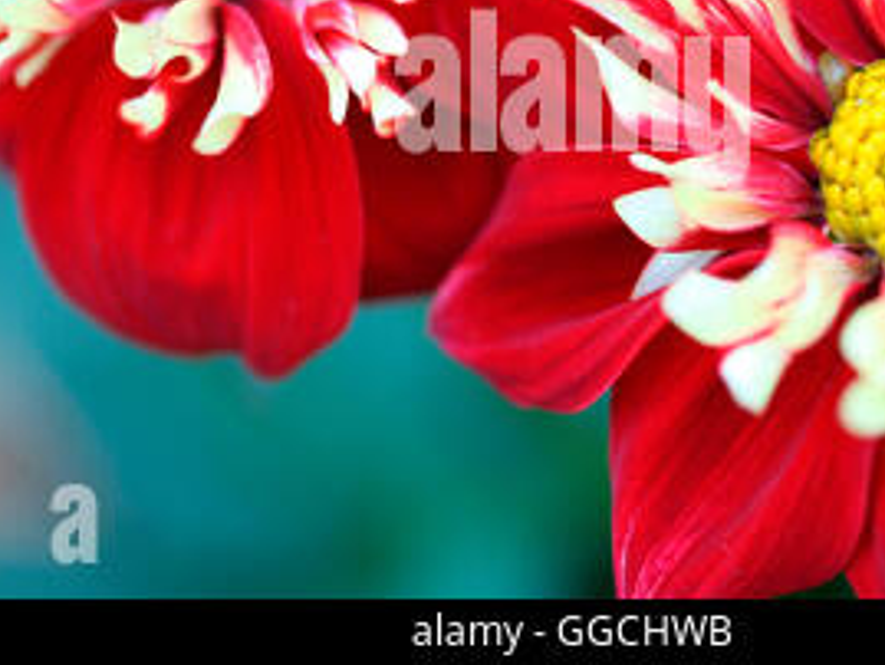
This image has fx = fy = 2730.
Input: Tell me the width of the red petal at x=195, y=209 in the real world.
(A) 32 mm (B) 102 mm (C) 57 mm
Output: A
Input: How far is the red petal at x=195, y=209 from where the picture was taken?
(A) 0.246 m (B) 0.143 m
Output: A
